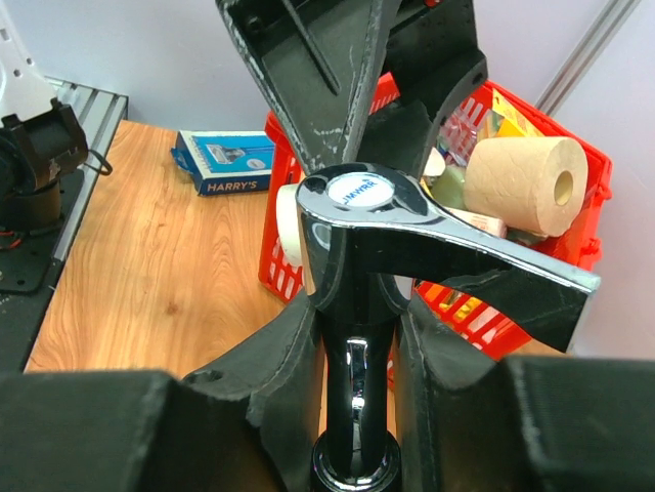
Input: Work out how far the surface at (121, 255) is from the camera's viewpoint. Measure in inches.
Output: 21 inches
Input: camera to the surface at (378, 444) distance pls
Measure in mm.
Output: 107 millimeters
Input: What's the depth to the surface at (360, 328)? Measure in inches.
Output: 4 inches
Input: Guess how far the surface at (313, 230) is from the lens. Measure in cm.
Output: 9 centimeters
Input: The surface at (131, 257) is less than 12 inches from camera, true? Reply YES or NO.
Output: NO
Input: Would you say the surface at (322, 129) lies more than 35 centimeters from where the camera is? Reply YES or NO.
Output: NO
